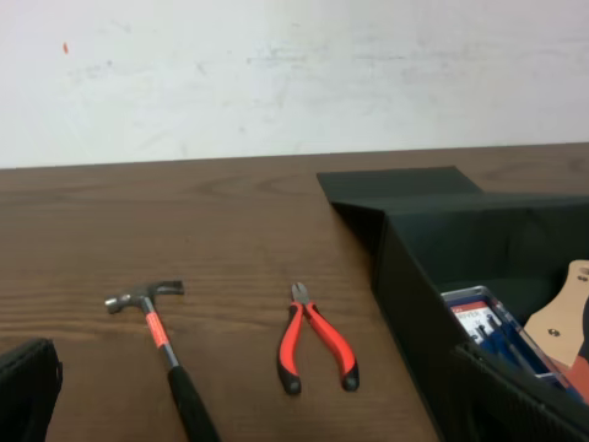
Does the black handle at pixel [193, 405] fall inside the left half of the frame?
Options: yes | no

yes

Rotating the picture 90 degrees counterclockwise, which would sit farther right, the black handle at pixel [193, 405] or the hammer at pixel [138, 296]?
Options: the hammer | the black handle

the black handle

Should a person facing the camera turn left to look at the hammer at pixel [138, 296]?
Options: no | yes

no

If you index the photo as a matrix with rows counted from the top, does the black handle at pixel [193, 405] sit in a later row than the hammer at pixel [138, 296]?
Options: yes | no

yes

